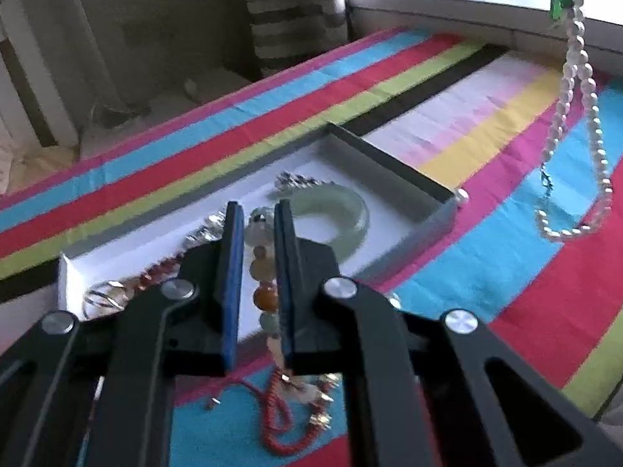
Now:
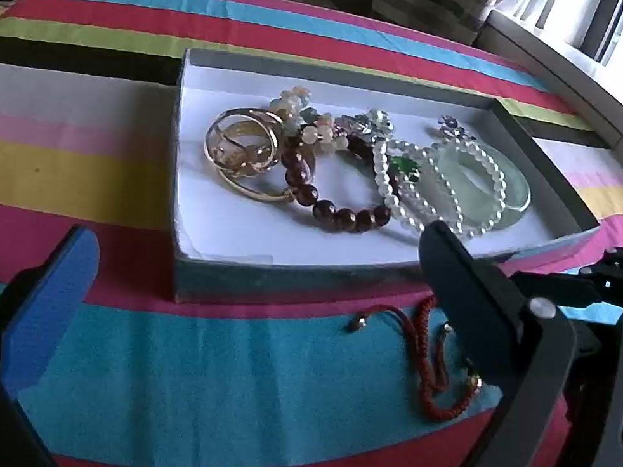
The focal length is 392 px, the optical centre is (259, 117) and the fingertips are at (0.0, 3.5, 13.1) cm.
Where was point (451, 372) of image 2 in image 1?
[295, 415]
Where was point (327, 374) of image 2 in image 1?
[197, 441]
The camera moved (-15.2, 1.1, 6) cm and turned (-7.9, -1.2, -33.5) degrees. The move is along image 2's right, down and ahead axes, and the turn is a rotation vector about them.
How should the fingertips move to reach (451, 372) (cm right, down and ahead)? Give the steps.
In image 1: (295, 415)
Lens distortion: too large to triangulate
Estimated depth ≈ 13.6 cm
Right of the camera ≈ 8.9 cm
Down from the camera ≈ 11.8 cm
From the fingertips = (right, down, depth) - fingertips = (8.9, 11.8, 13.6) - (0.0, 3.5, 13.1) = (8.9, 8.3, 0.5) cm
Would closing now pinch that exact spot? no
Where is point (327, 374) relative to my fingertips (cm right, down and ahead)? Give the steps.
In image 1: (197, 441)
Lens distortion: too large to triangulate
Estimated depth ≈ 13.2 cm
Right of the camera ≈ 2.8 cm
Down from the camera ≈ 10.4 cm
From the fingertips = (right, down, depth) - fingertips = (2.8, 10.4, 13.2) - (0.0, 3.5, 13.1) = (2.8, 6.9, 0.1) cm
Would closing now pinch that exact spot? no
